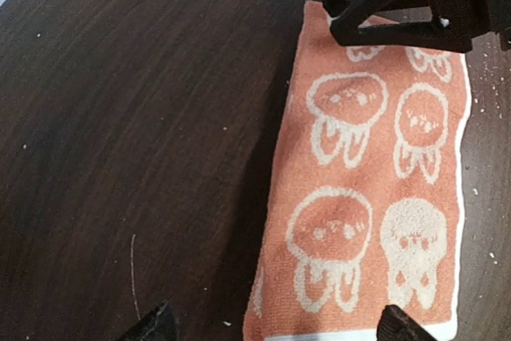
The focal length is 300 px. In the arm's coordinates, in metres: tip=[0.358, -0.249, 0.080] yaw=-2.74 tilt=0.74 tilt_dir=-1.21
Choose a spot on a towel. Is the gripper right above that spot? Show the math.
Towel: at (366, 216)
Spot straight below the gripper: (274, 309)
Error right in the image ≈ 0.050 m
Error up in the image ≈ 0.045 m
Image right, in the arm's axes = (cos(yaw), sin(yaw)) = (cos(-2.74), sin(-2.74)) = (-0.920, -0.391)
Image up, in the arm's axes = (-sin(yaw), cos(yaw)) = (0.391, -0.920)
Move = error right × image right + error up × image up = 0.050 × (-0.920, -0.391) + 0.045 × (0.391, -0.920) = (-0.028, -0.061) m
Goal = tip + move = (0.358, -0.249) + (-0.028, -0.061) = (0.330, -0.310) m
Distance to move = √((-0.028)² + (-0.061)²) = 0.067 m
Lined up (within 0.02 m)? 0.067 ≥ 0.02, so no
